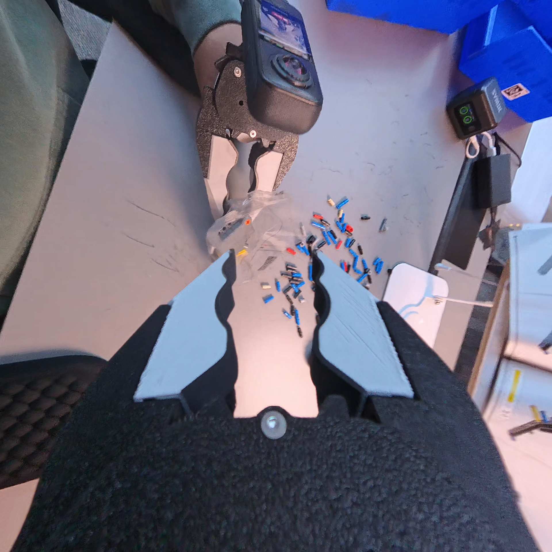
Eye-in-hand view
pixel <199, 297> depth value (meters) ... 0.095
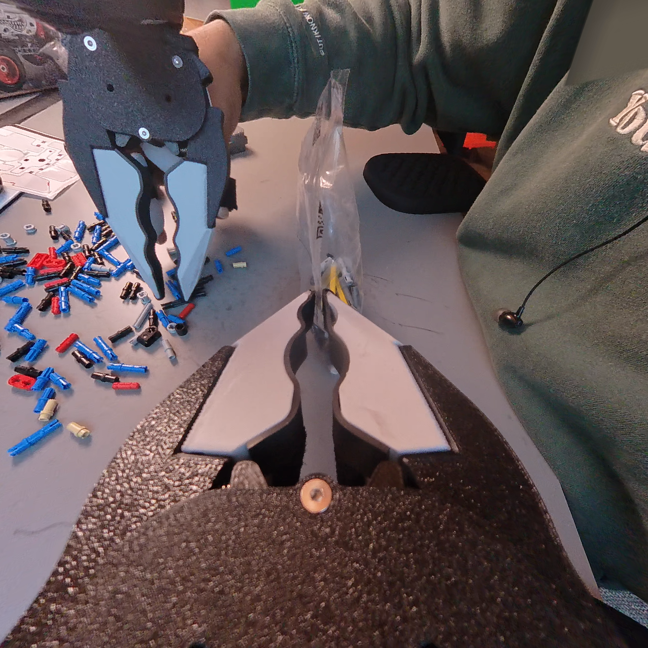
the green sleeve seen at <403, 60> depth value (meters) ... 0.275
